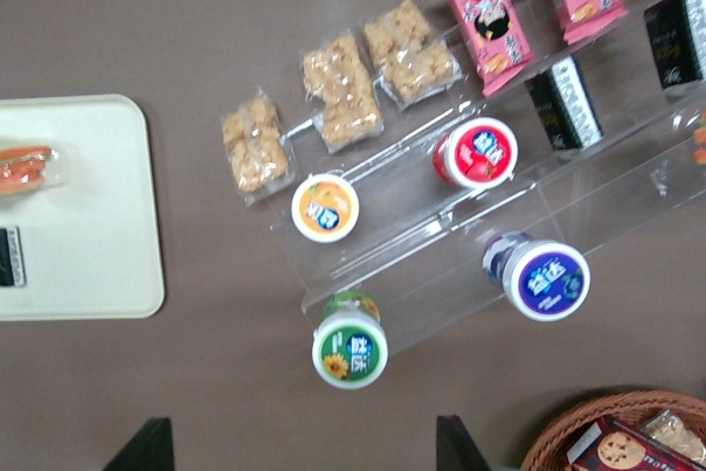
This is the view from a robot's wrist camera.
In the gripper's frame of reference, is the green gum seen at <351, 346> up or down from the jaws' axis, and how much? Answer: Down: 1.0 inches.
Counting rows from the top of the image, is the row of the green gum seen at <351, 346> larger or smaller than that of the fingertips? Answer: Smaller.
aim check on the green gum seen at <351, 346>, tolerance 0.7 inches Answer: No.
